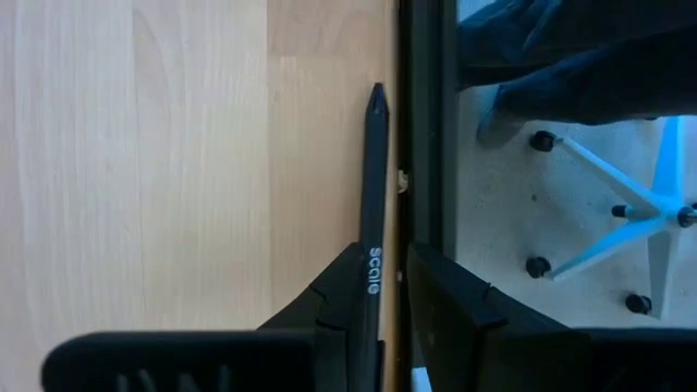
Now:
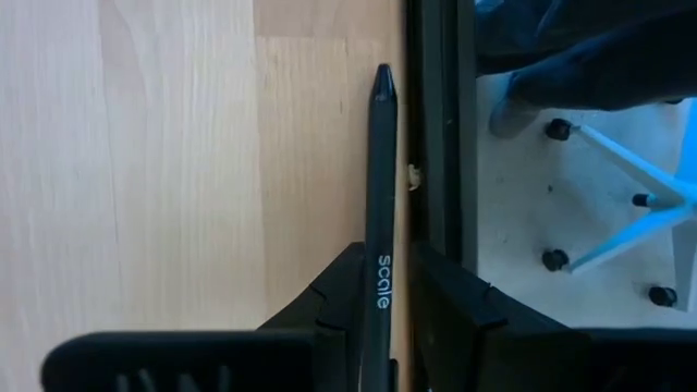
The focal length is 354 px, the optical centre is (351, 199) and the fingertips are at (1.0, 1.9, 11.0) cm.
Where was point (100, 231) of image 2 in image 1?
[126, 222]
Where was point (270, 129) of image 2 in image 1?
[278, 139]
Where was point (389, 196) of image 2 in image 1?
[381, 198]
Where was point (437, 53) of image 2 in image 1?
[424, 73]
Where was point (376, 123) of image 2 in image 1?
[371, 135]
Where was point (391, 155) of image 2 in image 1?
[383, 162]
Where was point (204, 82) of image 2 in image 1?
[222, 94]
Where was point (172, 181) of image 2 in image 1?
[191, 181]
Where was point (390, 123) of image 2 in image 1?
[383, 135]
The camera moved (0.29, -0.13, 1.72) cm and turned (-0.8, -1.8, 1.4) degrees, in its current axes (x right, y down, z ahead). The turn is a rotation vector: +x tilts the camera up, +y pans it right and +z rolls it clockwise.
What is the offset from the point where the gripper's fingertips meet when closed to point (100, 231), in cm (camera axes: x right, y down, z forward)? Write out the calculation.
Same point in image 1: (126, 222)
Lens distortion: small
With the camera's turn undone = (126, 222) rotated by (0.8, 1.8, -1.4) degrees = (142, 222)
Shift in x = 142 - 100 = 42 px
Pixels from centre = 142 - 351 = -209 px
Depth = (focal length × move right - pixels from centre × move ahead) / shift = (354 × 0.29 - (-209) × 1.72) / 42 = (102.66 - (-359.48)) / 42 = 462.14 / 42 = 11.0 cm
Right of the camera = (x - centre x) × depth / focal length = (100 - 351) × 11.0 / 354 = -7.8 cm
Down from the camera = (y - centre y) × depth / focal length = (231 - 199) × 11.0 / 354 = 1.0 cm
From the fingertips = (right, down, depth) - fingertips = (-7.8, 1.0, 11.0) - (1.0, 1.9, 11.0) = (-8.8, -0.9, 0.0) cm
Would closing now pinch that exact spot? no
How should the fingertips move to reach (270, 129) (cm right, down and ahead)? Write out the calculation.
Same point in image 1: (278, 139)
Lens distortion: small
With the camera's turn undone = (278, 139) rotated by (0.8, 1.8, -1.4) degrees = (288, 136)
Shift in x = 288 - 270 = 18 px
Pixels from centre = 288 - 351 = -63 px
Depth = (focal length × move right - pixels from centre × move ahead) / shift = (354 × 0.29 - (-63) × 1.72) / 18 = (102.66 - (-108.36)) / 18 = 211.02 / 18 = 11.7 cm
Right of the camera = (x - centre x) × depth / focal length = (270 - 351) × 11.7 / 354 = -2.7 cm
Down from the camera = (y - centre y) × depth / focal length = (129 - 199) × 11.7 / 354 = -2.3 cm
From the fingertips = (right, down, depth) - fingertips = (-2.7, -2.3, 11.7) - (1.0, 1.9, 11.0) = (-3.7, -4.2, 0.7) cm
Would closing now pinch that exact spot? no
